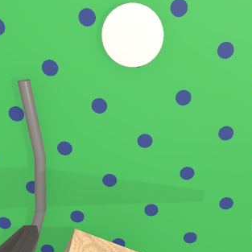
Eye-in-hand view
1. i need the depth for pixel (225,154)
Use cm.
13.9 cm
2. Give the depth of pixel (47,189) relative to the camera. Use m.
0.145 m
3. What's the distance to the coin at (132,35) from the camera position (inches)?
4.8 in
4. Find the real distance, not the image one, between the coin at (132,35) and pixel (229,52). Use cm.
3.5 cm
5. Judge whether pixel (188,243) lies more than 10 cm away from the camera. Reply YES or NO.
YES
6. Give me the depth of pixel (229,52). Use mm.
126 mm
